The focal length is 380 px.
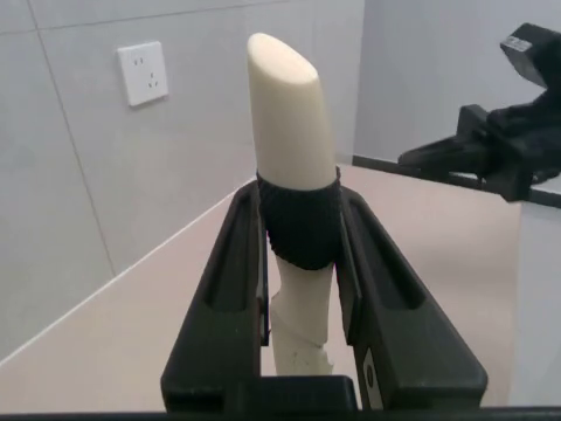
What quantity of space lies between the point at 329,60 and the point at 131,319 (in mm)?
973

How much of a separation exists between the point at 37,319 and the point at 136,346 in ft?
0.56

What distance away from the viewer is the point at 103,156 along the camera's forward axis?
595 mm

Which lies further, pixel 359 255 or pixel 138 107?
pixel 138 107

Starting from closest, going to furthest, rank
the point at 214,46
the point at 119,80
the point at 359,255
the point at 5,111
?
the point at 359,255 → the point at 5,111 → the point at 119,80 → the point at 214,46

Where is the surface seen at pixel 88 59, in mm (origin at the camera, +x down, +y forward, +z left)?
(-215, 532, 274)

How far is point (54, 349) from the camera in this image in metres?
0.53

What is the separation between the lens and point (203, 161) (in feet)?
2.69

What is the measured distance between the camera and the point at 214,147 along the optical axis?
2.753ft

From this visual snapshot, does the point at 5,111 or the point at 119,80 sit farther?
the point at 119,80

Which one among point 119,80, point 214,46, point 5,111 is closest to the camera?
point 5,111

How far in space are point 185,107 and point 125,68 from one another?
0.513ft

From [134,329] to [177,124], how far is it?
376 mm

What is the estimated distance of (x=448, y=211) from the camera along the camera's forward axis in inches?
34.44

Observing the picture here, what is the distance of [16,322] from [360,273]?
0.62m

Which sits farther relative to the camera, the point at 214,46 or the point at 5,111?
the point at 214,46

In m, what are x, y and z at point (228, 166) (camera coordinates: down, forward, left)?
(-0.104, 0.904, 0.125)

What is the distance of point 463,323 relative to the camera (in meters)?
0.57

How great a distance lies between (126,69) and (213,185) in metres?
0.34

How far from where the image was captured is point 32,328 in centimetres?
55.6

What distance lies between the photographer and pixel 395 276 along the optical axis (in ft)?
0.27

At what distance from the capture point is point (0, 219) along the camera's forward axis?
483 millimetres

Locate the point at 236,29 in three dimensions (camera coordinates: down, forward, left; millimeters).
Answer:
(-377, 794, 93)
